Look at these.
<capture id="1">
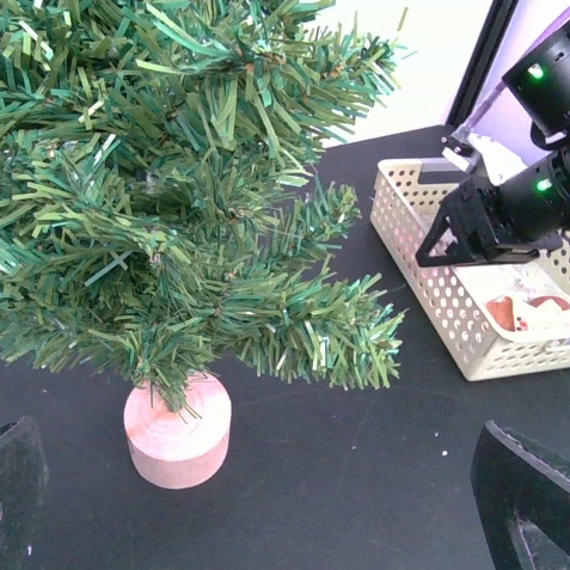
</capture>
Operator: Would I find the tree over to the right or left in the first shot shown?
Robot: left
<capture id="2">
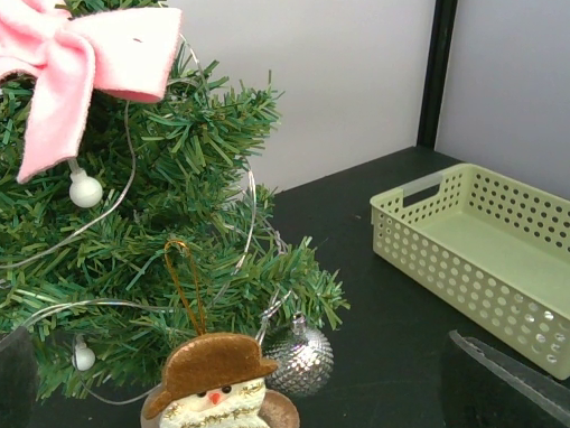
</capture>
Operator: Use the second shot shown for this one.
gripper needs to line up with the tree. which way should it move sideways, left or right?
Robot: left
